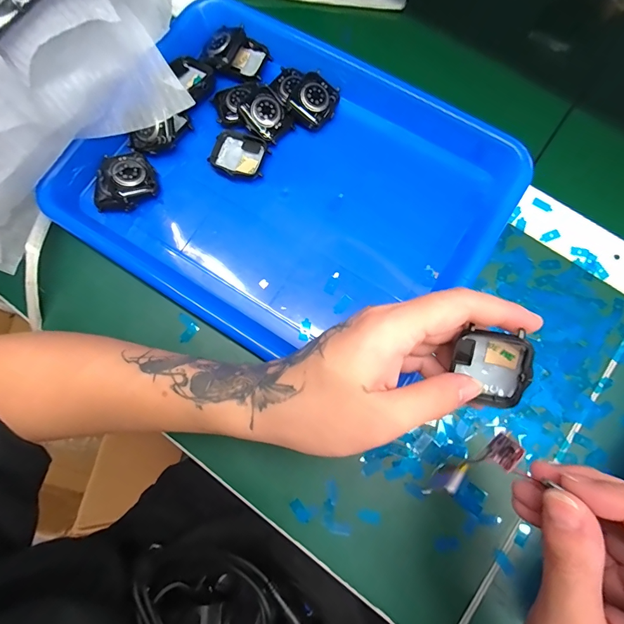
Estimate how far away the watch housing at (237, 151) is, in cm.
31.0
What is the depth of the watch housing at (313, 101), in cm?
31.3
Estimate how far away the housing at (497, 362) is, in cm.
19.6
